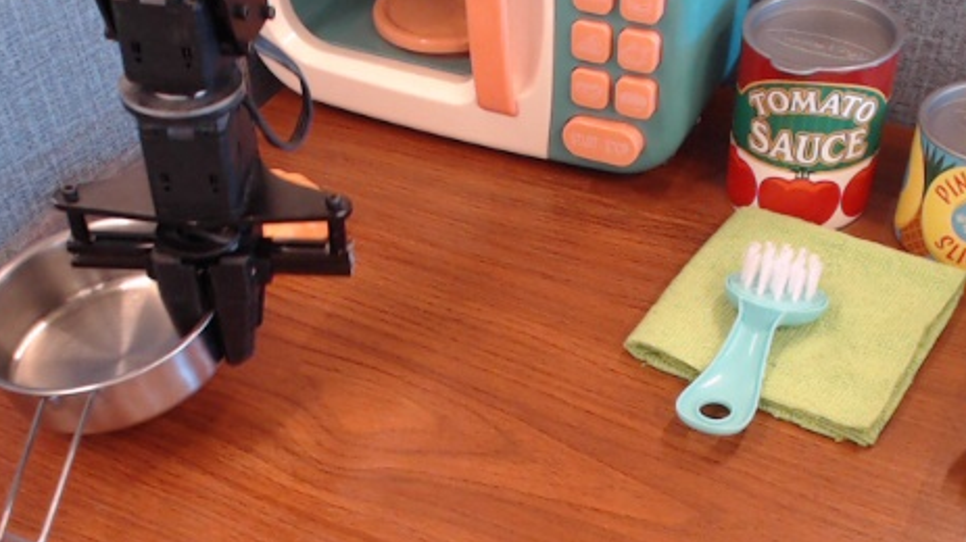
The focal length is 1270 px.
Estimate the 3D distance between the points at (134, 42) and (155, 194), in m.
0.054
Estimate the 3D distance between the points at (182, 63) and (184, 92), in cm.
1.0
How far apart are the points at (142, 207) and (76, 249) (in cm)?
3.4
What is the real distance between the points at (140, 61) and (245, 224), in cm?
6.4
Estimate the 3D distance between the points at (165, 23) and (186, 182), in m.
0.056
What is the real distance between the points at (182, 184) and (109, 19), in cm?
5.6
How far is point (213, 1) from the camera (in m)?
0.390
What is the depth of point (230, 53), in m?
0.402
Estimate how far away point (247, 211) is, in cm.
43.7
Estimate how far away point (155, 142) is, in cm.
41.3
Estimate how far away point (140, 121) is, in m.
0.408
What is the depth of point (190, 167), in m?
0.420
